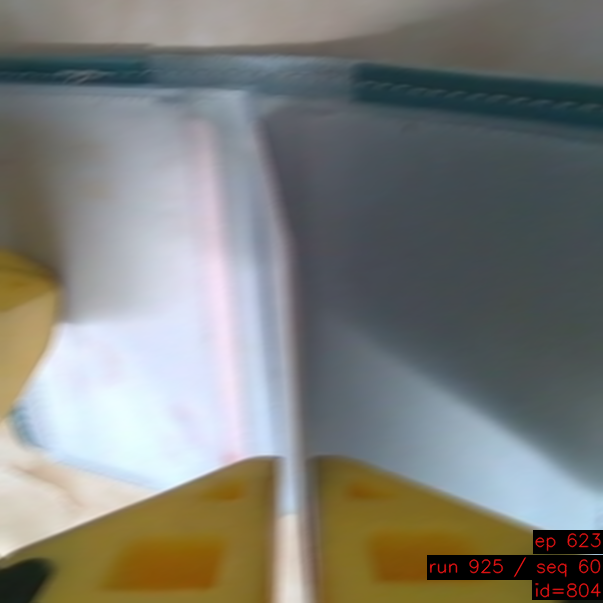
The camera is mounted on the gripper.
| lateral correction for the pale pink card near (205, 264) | 17 mm to the left |
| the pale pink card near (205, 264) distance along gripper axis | 42 mm |
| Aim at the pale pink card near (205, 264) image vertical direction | up |
